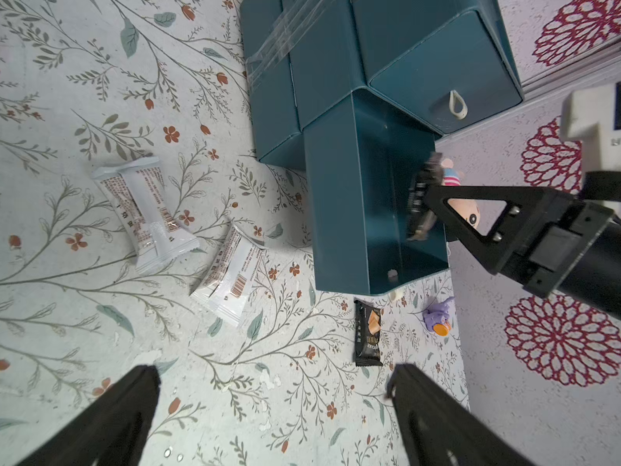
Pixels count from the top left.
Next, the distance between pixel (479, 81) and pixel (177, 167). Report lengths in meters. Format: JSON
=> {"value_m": 0.281}
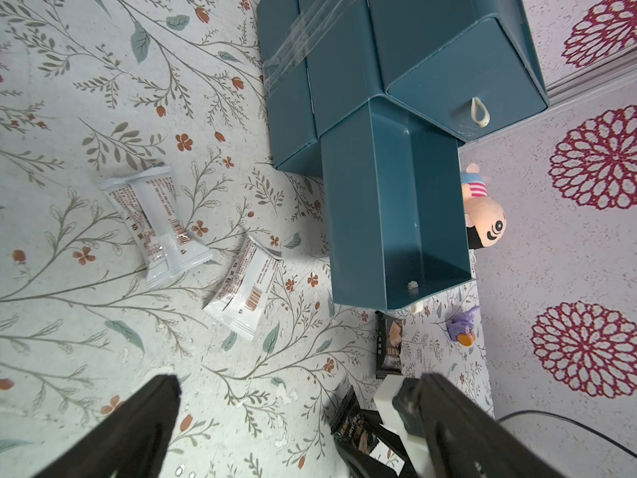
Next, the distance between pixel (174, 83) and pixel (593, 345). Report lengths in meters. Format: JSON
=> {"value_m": 0.836}
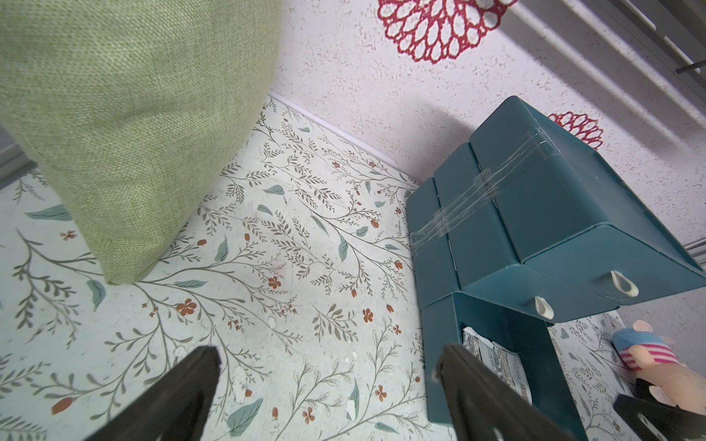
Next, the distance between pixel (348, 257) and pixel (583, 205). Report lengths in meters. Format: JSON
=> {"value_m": 0.254}
